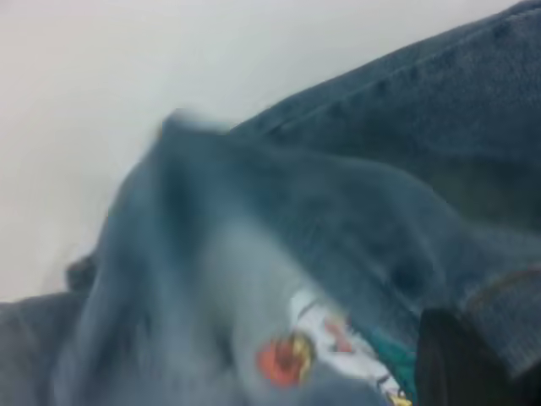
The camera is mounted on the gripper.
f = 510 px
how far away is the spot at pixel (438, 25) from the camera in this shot 29.8 cm
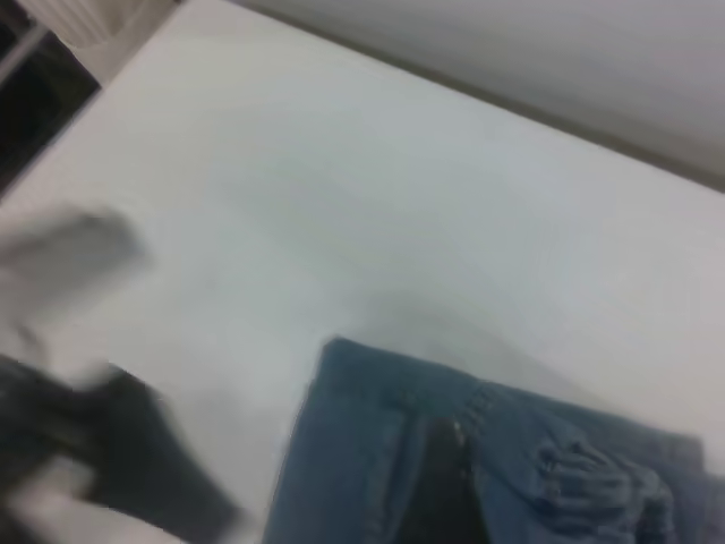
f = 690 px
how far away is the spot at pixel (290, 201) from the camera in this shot 64.6 cm
